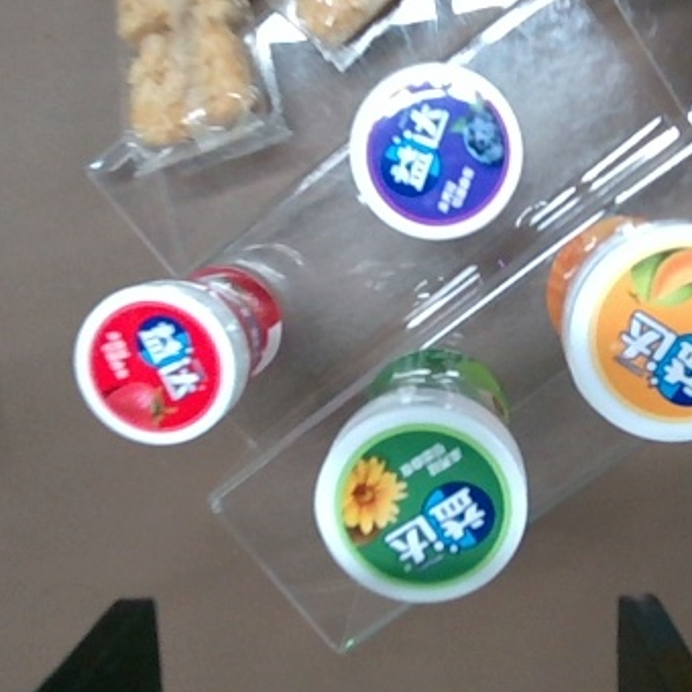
How far must the jaws travel forward to reach the level of the green gum near (420, 497)? Reply in plain English.
The green gum near (420, 497): 4.9cm.

tcp to the orange gum near (678, 328) along the approach axis, how far
Reply in plain English.
4.4cm.

Would moving the gripper 9cm in its pointing direction leave it still before the red gum near (167, 357)?
Yes

Give the up/down error between the gripper's forward axis and the red gum near (167, 357), measured in the wrist camera view. Reply in plain English.
The red gum near (167, 357) is 3.2cm up.

